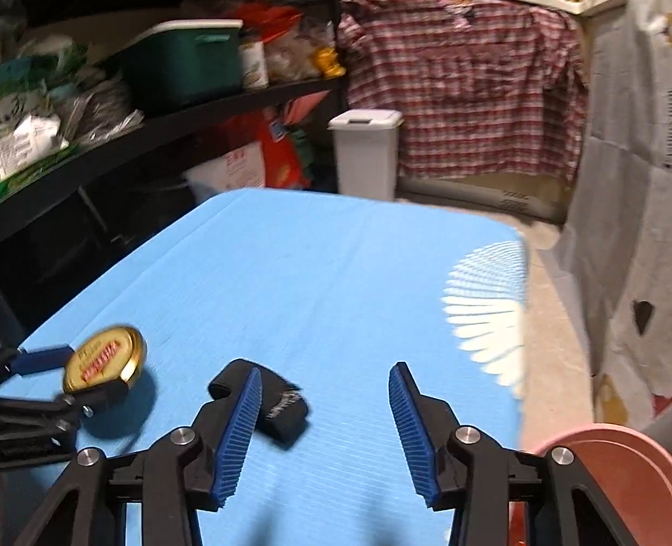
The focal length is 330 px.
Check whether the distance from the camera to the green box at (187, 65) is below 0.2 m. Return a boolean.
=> False
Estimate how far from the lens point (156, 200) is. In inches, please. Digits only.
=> 22.4
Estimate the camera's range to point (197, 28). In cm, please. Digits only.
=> 43.4
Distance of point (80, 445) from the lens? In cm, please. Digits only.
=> 16.7
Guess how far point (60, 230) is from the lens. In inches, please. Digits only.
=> 16.6
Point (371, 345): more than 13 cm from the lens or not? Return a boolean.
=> True
